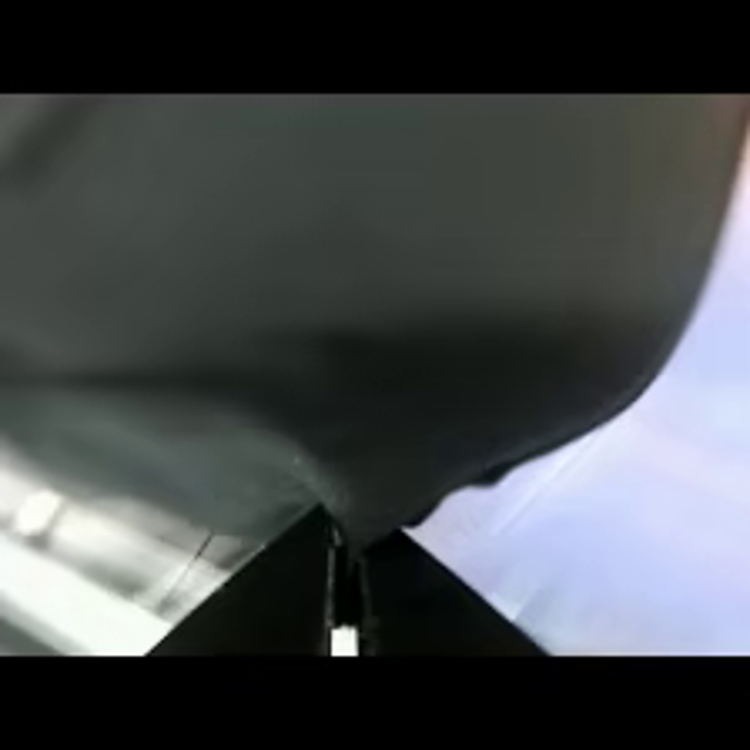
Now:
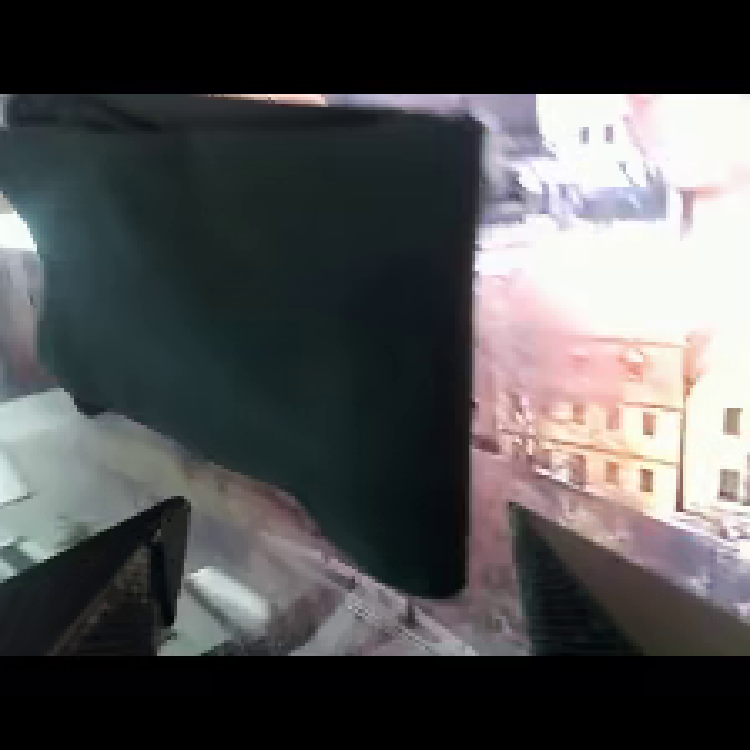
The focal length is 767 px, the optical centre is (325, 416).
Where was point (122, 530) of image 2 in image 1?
on the gripper
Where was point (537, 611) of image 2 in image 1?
on the gripper
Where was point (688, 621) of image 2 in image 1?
on the gripper
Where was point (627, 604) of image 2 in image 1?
on the gripper
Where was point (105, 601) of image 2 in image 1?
on the gripper
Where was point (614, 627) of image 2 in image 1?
on the gripper
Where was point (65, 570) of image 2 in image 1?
on the gripper
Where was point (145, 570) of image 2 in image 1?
on the gripper
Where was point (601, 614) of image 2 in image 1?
on the gripper
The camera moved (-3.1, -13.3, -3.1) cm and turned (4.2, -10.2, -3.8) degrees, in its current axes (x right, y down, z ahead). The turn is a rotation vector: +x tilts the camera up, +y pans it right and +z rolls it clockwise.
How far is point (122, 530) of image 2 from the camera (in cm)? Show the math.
Same point in image 1: it moves with the camera, so can't triangulate
Depth ~ 16.9 cm
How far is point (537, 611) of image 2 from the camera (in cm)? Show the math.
Same point in image 1: it moves with the camera, so can't triangulate
Depth ~ 17.7 cm
